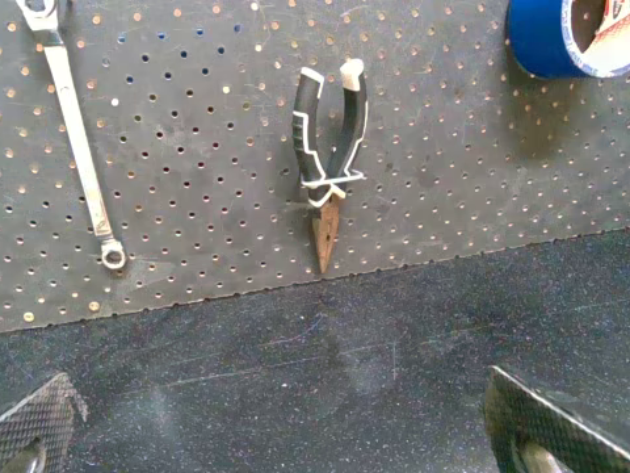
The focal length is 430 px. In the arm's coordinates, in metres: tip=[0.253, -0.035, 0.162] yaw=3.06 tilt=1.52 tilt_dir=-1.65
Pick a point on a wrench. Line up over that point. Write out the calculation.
Wrench: pixel (80, 138)
Going straight down, the gripper lands: below the picture
Gap right in the picture ~ -0.142 m
Gap up in the picture ~ 0.212 m
Picture right, in the arm's axes = (cos(yaw), sin(yaw)) = (cos(3.06), sin(3.06)) = (-0.997, 0.082)
Picture up, in the arm's axes = (-sin(yaw), cos(yaw)) = (-0.082, -0.997)
Move = gap right * picture right + gap up * picture up = -0.142 * (-0.997, 0.082) + 0.212 * (-0.082, -0.997) = (0.124, -0.223) m
Goal = tip + move = (0.253, -0.035) + (0.124, -0.223) = (0.377, -0.258) m
Distance to move = sqrt(0.124**2 + (-0.223)**2) = 0.255 m
Lined up to begin with (within 0.02 m)? 0.255 >= 0.02, so no
